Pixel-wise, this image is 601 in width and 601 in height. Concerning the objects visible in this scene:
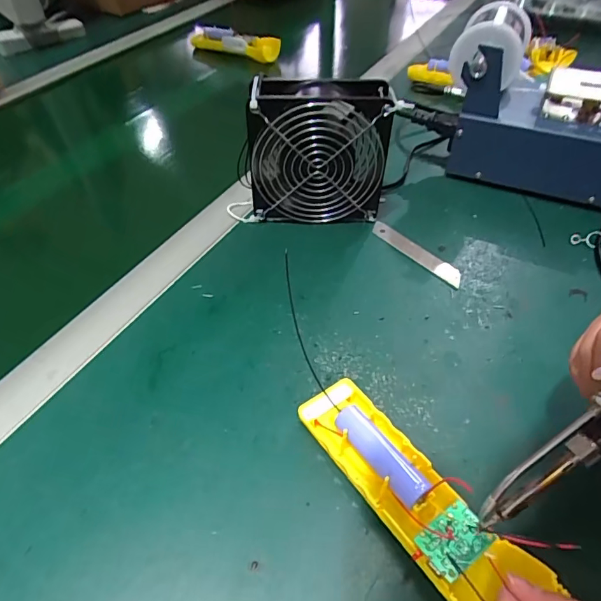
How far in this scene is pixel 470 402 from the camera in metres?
0.315

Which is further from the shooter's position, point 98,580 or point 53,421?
point 53,421

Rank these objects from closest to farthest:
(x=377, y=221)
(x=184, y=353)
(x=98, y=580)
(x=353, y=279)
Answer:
(x=98, y=580), (x=184, y=353), (x=353, y=279), (x=377, y=221)

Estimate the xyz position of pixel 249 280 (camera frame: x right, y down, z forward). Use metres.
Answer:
(-0.044, -0.017, 0.396)

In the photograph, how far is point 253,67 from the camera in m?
0.744

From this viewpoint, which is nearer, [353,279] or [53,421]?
[53,421]

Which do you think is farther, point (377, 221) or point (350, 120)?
point (377, 221)

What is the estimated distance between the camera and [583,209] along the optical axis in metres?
0.445

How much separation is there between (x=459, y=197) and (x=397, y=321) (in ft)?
0.604

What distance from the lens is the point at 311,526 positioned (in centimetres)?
26.3

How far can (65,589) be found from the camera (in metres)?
0.244

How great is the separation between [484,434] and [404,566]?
0.100 m

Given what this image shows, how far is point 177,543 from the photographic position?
0.257 meters

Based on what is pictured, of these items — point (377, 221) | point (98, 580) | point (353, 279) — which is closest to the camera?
point (98, 580)

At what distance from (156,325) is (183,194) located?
1.216 meters

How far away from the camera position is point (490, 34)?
1.421ft

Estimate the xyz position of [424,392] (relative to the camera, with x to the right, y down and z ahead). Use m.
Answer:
(0.087, 0.065, 0.320)

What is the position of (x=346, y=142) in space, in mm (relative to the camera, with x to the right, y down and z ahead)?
(39, -132, 381)

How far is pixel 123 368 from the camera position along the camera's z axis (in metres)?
0.338

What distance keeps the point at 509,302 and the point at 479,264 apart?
48 mm

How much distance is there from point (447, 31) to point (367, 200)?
0.491 m

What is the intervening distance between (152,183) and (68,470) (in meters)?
1.308

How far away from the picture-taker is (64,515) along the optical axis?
0.884 feet
